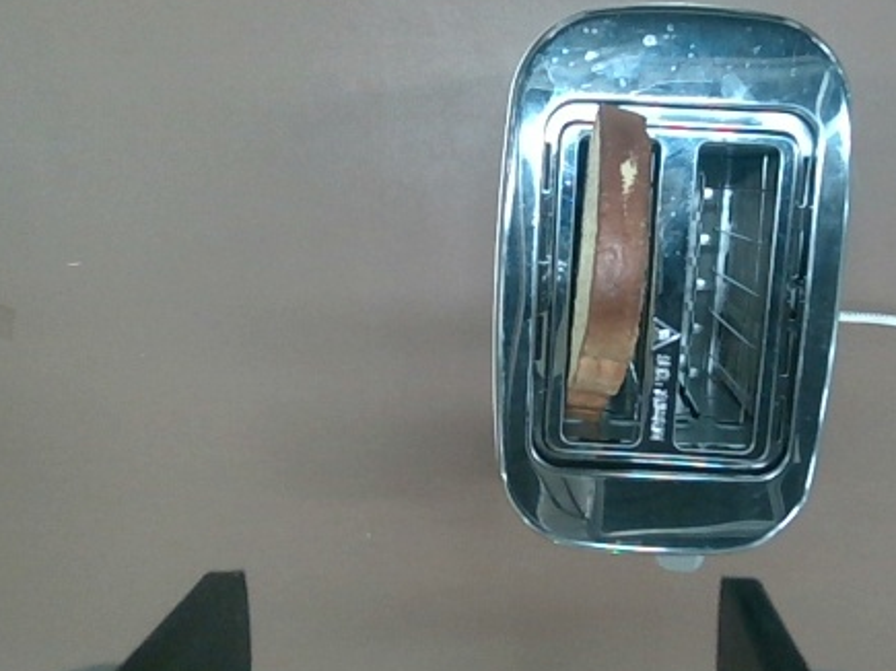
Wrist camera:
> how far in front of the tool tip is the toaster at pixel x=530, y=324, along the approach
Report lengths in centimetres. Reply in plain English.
Moving straight along its axis, the tool tip reaches the level of the toaster at pixel x=530, y=324 after 20.0 cm.
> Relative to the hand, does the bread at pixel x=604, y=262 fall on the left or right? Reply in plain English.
To reach the bread at pixel x=604, y=262, the hand has to go right.
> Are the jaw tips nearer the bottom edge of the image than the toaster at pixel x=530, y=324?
Yes.
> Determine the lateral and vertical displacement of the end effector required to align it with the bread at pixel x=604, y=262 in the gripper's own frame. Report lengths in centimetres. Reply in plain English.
In gripper coordinates, pointing the fingers straight at the bread at pixel x=604, y=262 calls for a shift of 3.3 cm right and 6.1 cm up.
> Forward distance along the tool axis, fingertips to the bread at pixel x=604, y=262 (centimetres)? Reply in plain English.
Projected onto the approach axis, the distance from the fingertips to the bread at pixel x=604, y=262 comes to 12.7 cm.
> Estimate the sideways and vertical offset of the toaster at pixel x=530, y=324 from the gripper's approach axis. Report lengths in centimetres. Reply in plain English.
To center the toaster at pixel x=530, y=324 on the tool axis, the gripper moves 0.6 cm right and 2.9 cm up.
